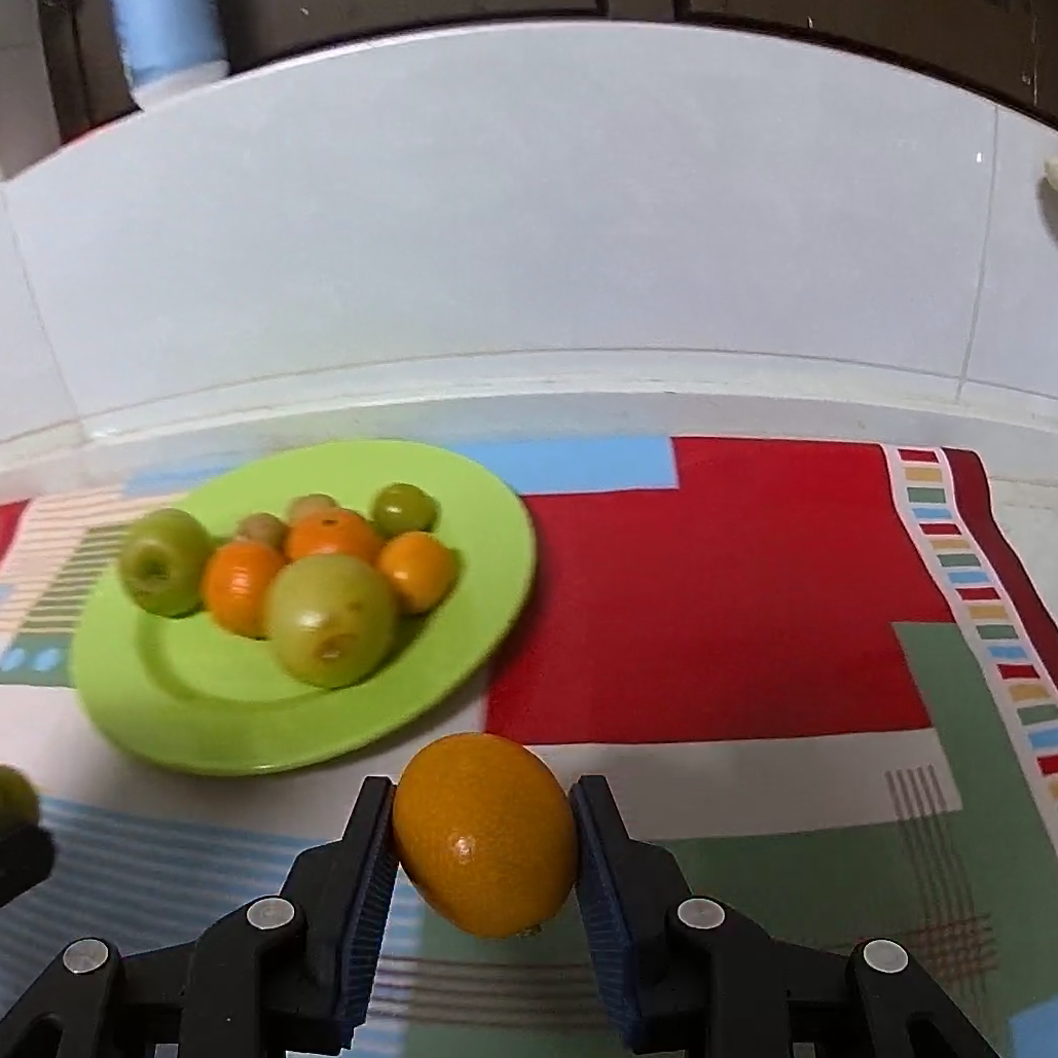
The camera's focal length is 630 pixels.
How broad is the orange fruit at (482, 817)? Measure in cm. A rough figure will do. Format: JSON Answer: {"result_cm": 3}
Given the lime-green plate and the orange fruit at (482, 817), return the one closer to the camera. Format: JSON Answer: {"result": "orange fruit"}
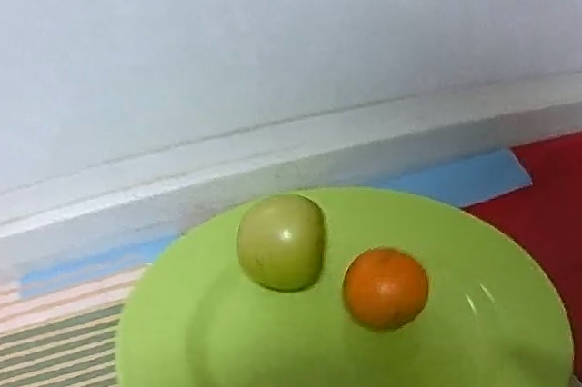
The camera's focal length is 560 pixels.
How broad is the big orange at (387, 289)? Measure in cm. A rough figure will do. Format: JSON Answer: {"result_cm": 4}
